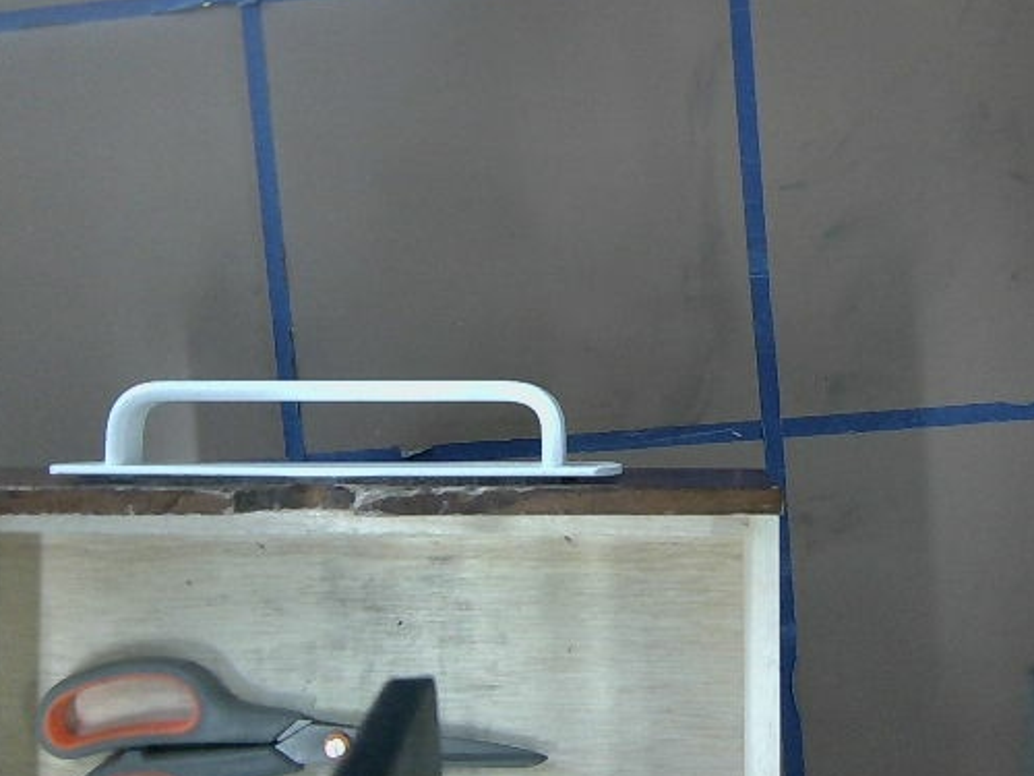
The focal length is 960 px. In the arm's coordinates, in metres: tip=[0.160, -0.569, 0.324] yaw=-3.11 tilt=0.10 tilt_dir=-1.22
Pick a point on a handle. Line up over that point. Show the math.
Handle: at (139, 702)
Going straight down, the gripper lands at: (709, 519)
Gap right in the picture ≈ -0.228 m
Gap up in the picture ≈ -0.081 m
Picture right, in the arm's axes = (cos(yaw), sin(yaw)) = (cos(-3.11), sin(-3.11)) = (-1.000, -0.032)
Picture up, in the arm's axes = (-sin(yaw), cos(yaw)) = (0.032, -1.000)
Move = gap right * picture right + gap up * picture up = -0.228 * (-1.000, -0.032) + (-0.081) * (0.032, -1.000) = (0.225, 0.088) m
Target = tip + move = (0.160, -0.569) + (0.225, 0.088) = (0.385, -0.481) m
Distance to move = sqrt(0.225^2 + 0.088^2) = 0.242 m
Lined up to begin with (within 0.02 m)? 0.242 >= 0.02, so no
